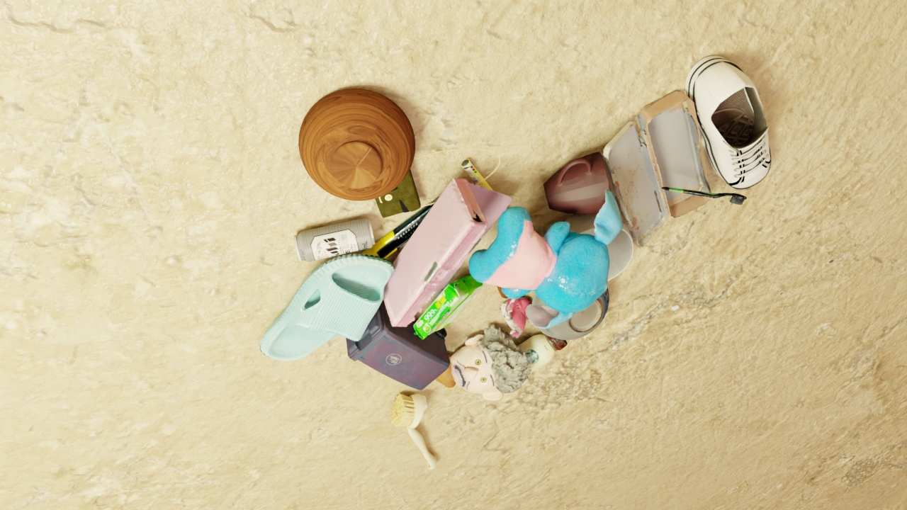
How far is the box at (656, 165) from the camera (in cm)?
97.7
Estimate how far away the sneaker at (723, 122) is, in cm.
93.9
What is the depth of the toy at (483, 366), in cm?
114.2
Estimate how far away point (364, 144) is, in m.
0.768
